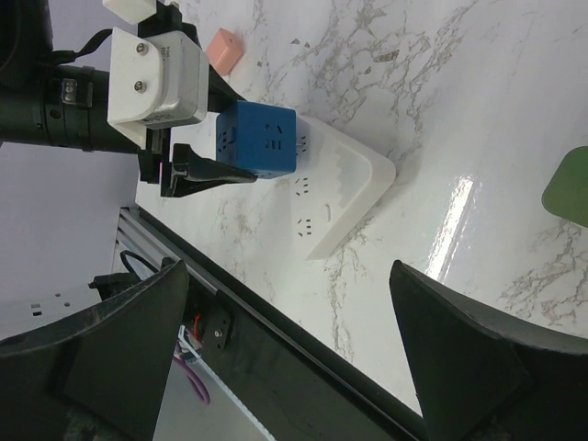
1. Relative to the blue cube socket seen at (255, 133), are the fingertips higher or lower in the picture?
Lower
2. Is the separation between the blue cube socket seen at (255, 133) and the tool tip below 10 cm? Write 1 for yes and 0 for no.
0
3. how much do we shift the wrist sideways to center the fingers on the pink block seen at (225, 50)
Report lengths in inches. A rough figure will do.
Left 3 in
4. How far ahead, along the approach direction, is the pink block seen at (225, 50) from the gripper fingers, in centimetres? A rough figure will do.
About 39 cm
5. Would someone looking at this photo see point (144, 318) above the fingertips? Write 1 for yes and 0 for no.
0
